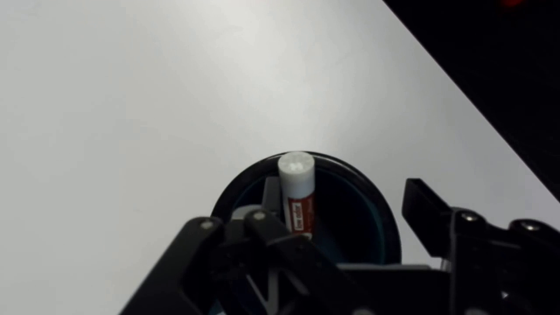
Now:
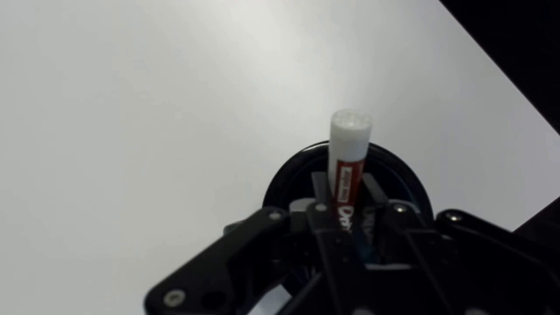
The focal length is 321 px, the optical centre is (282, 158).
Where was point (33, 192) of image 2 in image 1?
out of view
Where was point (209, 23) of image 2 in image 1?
[173, 60]
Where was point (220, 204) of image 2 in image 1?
hidden
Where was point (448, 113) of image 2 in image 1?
[428, 164]
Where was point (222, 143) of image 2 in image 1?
[181, 192]
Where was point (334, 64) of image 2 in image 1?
[306, 108]
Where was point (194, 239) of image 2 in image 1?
hidden
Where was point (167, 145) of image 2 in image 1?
[121, 194]
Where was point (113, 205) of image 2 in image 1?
[56, 261]
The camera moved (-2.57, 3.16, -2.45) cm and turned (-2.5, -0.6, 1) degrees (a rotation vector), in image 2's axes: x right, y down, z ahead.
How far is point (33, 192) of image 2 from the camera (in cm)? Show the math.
Match in image 1: out of view, so can't triangulate
Depth by eye: about 28.8 cm
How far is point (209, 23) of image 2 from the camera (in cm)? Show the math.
Match in image 1: (173, 60)
Lens distortion: small
With the camera's turn undone = (173, 60) rotated by (2.5, 0.6, -1) degrees = (173, 47)
Parallax in x = 173 - 209 = -36 px
Pixels from centre = 173 - 282 = -109 px
Depth = (focal length * move right - pixels from centre * move ahead) / parallax = (321 * (-2.57) - (-109) * (-2.45)) / (-36) = (-824.97 - 267.05) / (-36) = -1092.02 / (-36) = 30.3 cm
